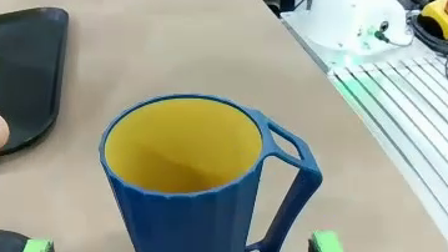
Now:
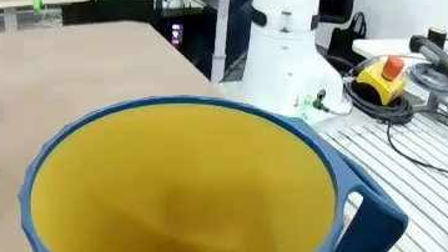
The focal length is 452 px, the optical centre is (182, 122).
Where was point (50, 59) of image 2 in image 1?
out of view
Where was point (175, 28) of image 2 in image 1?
out of view
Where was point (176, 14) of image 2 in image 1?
out of view
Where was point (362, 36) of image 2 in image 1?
out of view
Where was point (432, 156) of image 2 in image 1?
out of view
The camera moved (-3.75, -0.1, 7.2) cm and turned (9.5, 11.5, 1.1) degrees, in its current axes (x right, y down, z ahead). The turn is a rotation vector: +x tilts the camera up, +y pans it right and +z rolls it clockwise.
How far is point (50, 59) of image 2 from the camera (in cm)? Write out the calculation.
Same point in image 1: out of view, so can't triangulate
Depth ≈ 62.7 cm
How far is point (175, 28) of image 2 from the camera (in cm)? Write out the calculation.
Same point in image 1: out of view, so can't triangulate
Depth ≈ 267.0 cm
